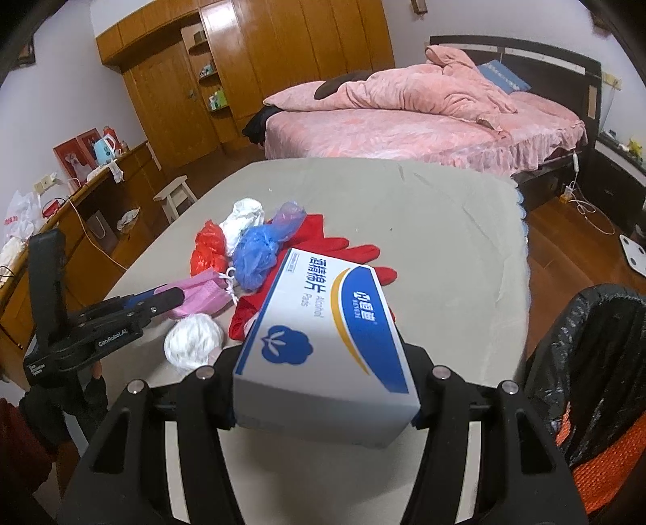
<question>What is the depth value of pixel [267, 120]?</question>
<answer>143 cm</answer>
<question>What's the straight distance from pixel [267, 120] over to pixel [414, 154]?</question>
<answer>125 cm</answer>
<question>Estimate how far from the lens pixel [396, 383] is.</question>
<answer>7 cm</answer>
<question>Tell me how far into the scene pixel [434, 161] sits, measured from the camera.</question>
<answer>60 cm</answer>
